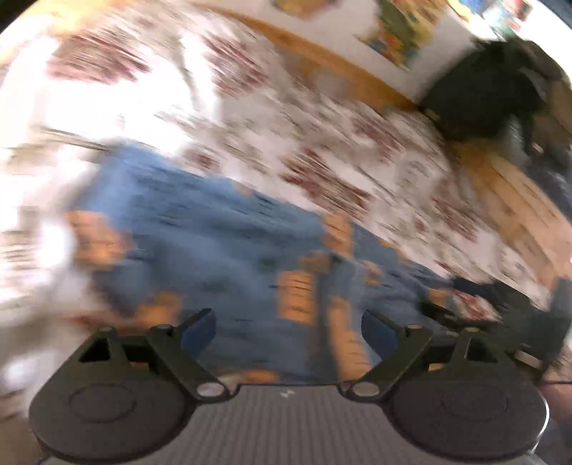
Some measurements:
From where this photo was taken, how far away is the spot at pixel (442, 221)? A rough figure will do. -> 20 in.
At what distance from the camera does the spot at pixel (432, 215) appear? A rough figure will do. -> 20 in.
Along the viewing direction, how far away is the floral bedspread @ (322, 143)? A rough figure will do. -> 18 in.
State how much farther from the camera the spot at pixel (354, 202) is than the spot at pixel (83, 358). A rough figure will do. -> 13 in.
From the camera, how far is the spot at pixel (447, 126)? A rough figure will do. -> 22 in.
